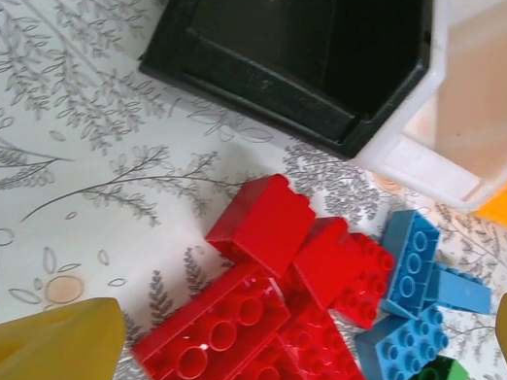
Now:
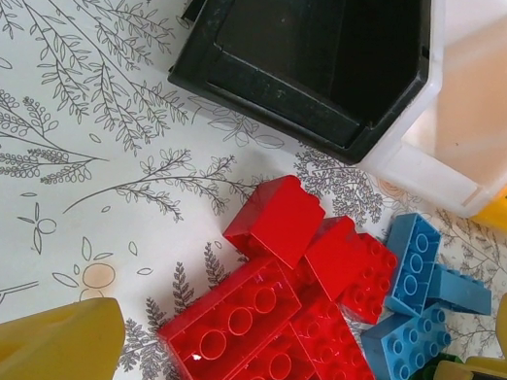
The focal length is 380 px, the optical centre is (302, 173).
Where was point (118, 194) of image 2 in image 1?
[84, 198]
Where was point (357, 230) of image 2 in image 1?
[351, 230]
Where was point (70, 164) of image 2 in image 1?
[28, 166]
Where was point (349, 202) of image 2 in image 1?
[343, 198]
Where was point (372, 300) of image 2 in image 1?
[366, 304]
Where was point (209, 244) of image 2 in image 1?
[189, 249]
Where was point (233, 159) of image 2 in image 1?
[216, 156]
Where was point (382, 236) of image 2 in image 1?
[377, 234]
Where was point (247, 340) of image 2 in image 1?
[230, 356]
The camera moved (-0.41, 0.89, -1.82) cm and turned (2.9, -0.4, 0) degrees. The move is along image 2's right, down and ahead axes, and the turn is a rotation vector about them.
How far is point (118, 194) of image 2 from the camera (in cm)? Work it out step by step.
Match in image 1: (84, 198)
Lens distortion: small
Without the rotation = (84, 198) rotated by (-2.9, 0.4, 0) degrees = (87, 217)
Shift in x = 87 - 118 = -31 px
Pixels from centre = 87 - 302 = -215 px
Depth = (focal length * move right - pixels from centre * move ahead) / shift = (380 * (-0.41) - (-215) * (-1.82)) / (-31) = (-155.8 - 391.3) / (-31) = -547.1 / (-31) = 17.6 cm
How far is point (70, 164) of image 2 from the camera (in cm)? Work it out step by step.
Match in image 1: (28, 166)
Lens distortion: small
Without the rotation = (28, 166) rotated by (-2.9, 0.4, 0) degrees = (32, 185)
Shift in x = 32 - 70 = -38 px
Pixels from centre = 32 - 302 = -270 px
Depth = (focal length * move right - pixels from centre * move ahead) / shift = (380 * (-0.41) - (-270) * (-1.82)) / (-38) = (-155.8 - 491.4) / (-38) = -647.2 / (-38) = 17.0 cm
